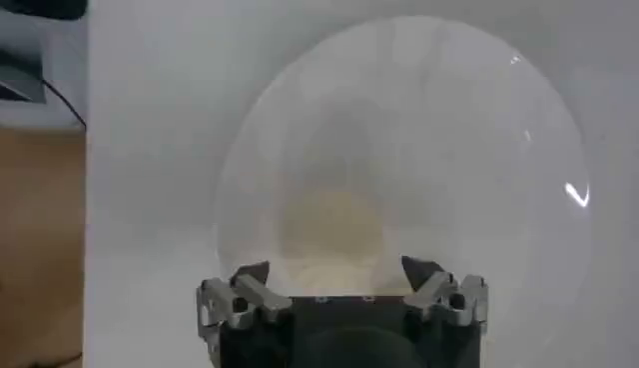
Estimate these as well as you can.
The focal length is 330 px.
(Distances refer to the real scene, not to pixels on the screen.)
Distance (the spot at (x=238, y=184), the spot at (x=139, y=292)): 4.1 inches
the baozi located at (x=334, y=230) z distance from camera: 10.1 inches
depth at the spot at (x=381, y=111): 10.0 inches
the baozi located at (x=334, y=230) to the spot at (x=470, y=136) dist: 5.3 inches
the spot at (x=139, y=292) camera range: 9.2 inches
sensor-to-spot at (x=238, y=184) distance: 9.3 inches
